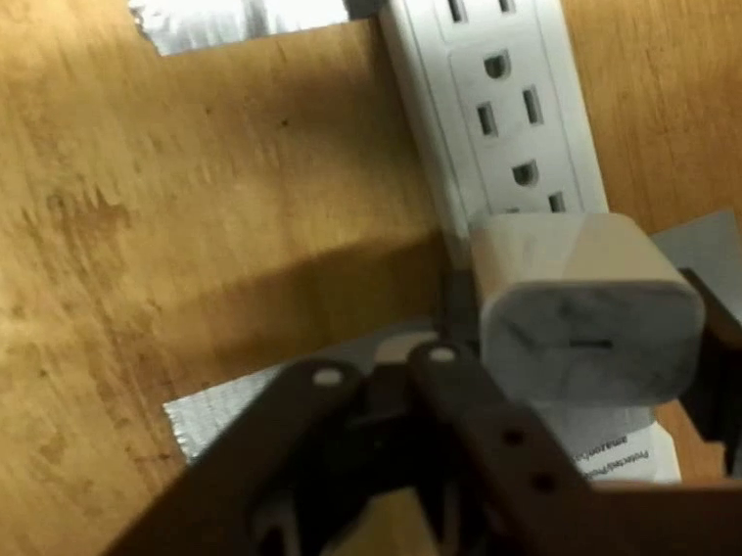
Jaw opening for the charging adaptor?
About 4.3 centimeters.

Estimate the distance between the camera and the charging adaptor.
About 14.0 centimeters.

